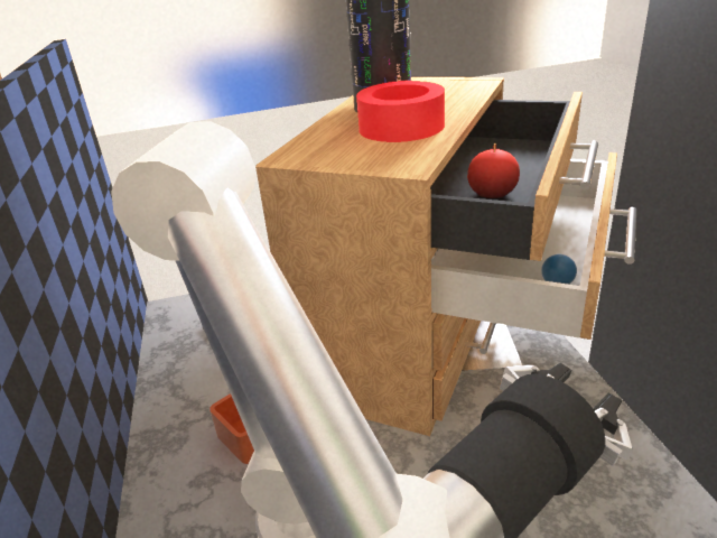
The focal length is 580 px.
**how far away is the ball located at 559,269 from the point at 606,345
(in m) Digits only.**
0.88

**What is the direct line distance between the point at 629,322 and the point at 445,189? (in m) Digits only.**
0.81

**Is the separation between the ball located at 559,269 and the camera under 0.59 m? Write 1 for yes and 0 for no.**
0

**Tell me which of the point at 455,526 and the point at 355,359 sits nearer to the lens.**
point at 455,526

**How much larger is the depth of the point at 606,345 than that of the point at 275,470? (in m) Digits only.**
0.93

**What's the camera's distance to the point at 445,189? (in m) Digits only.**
0.83

